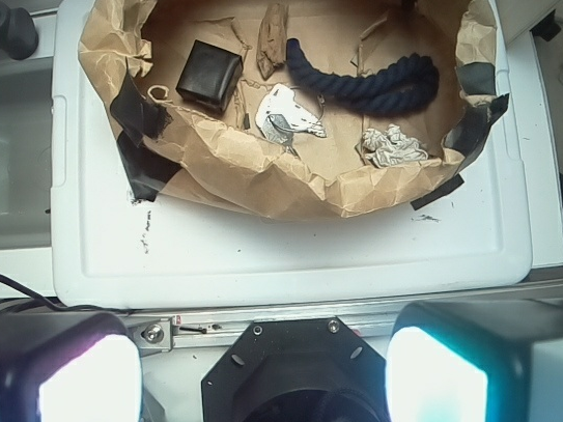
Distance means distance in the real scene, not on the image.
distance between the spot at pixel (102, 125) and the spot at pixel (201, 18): 4.9 inches
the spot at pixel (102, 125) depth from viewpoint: 10.9 inches
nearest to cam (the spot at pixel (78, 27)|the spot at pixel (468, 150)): the spot at pixel (468, 150)
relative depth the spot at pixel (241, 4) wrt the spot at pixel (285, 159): 4.4 inches
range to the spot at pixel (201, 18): 10.9 inches
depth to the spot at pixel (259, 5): 11.0 inches
